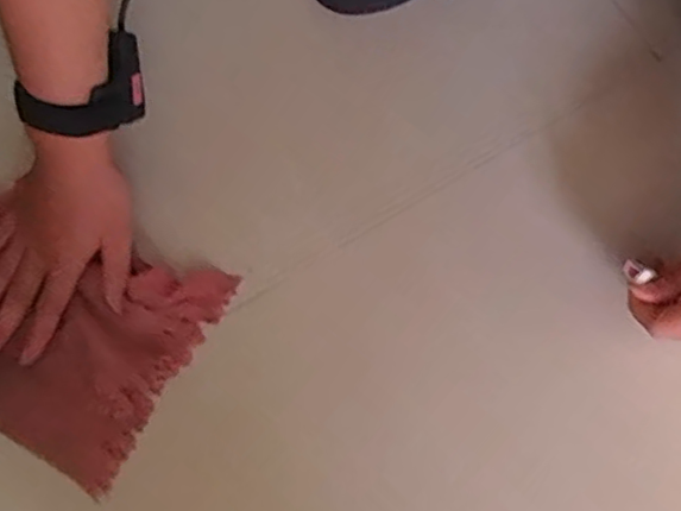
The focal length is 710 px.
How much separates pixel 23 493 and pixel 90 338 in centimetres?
14.6

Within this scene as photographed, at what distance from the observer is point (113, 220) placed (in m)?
0.54

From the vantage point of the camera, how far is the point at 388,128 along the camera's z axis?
0.61m

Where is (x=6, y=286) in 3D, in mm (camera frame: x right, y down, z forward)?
(-262, 24, 568)

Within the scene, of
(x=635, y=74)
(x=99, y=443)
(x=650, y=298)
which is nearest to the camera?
(x=650, y=298)

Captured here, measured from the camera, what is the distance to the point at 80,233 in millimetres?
551

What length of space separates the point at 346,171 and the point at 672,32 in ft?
1.03

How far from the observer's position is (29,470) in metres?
0.59

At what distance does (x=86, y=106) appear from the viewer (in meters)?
0.49

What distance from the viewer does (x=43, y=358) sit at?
0.56 m

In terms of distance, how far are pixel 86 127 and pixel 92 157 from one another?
0.03 metres

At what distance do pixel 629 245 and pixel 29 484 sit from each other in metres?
0.54

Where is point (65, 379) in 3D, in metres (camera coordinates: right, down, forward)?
(-0.212, 0.096, 0.560)

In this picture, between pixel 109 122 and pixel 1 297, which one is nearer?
pixel 109 122

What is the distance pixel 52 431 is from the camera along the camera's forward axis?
54.9 centimetres

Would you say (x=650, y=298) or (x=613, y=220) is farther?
(x=613, y=220)

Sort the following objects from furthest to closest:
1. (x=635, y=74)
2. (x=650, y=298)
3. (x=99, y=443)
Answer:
(x=635, y=74), (x=99, y=443), (x=650, y=298)

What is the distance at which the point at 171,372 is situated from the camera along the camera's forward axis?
558 mm

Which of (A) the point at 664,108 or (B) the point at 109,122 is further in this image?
(A) the point at 664,108

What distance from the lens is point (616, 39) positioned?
615 mm

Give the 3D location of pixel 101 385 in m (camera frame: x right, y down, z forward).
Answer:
(-0.185, 0.101, 0.562)

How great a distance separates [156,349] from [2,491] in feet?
0.58

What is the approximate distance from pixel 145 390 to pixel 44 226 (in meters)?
0.15
